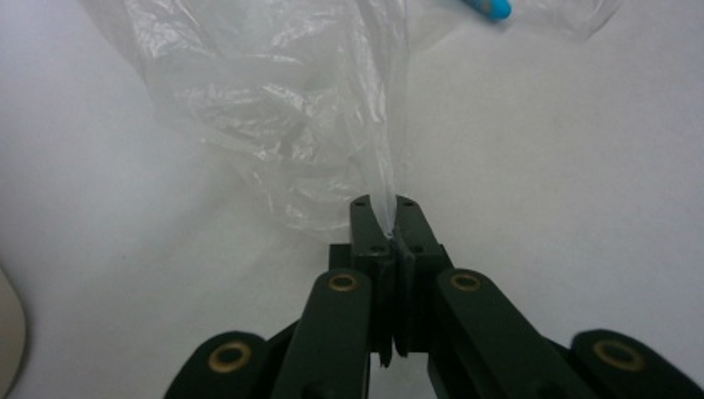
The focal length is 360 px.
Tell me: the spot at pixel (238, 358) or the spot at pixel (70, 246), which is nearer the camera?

the spot at pixel (238, 358)

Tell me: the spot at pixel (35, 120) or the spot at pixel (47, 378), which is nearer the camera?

the spot at pixel (47, 378)

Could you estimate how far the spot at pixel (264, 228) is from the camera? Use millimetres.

approximately 130mm

